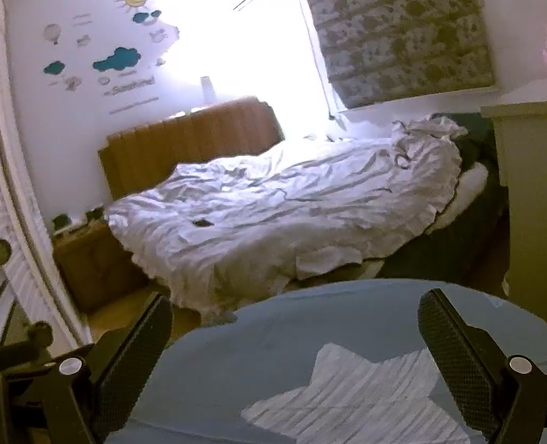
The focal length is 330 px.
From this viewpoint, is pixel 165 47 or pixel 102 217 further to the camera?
pixel 165 47

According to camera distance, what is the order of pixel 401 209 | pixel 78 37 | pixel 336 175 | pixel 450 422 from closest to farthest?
pixel 450 422
pixel 401 209
pixel 336 175
pixel 78 37

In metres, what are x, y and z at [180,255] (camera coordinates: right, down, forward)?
(-0.356, 0.130, 1.230)

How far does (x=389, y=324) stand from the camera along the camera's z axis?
389 mm

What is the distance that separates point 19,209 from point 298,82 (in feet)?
7.286

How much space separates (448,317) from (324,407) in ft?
0.868

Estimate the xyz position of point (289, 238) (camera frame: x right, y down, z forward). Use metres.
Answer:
(0.035, 0.036, 0.738)

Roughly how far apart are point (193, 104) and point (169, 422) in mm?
2667

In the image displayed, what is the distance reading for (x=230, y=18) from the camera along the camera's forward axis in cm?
267.0

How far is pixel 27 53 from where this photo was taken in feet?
5.670

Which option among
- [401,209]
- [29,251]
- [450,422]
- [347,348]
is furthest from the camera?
[29,251]

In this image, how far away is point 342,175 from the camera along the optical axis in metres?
1.661

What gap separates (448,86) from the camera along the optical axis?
1610 mm

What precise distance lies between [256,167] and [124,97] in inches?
47.12

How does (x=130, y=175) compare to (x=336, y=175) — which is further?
(x=130, y=175)

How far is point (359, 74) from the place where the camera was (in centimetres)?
205.2

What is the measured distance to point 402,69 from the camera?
179.4 centimetres

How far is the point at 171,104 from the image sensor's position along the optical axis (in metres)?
2.515

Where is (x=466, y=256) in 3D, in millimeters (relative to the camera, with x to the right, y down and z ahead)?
(651, 125, 990)

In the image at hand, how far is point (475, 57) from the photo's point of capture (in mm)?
1397

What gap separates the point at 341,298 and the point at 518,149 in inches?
18.70

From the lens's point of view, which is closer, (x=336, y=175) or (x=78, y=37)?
(x=336, y=175)

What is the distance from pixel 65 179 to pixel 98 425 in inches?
99.30
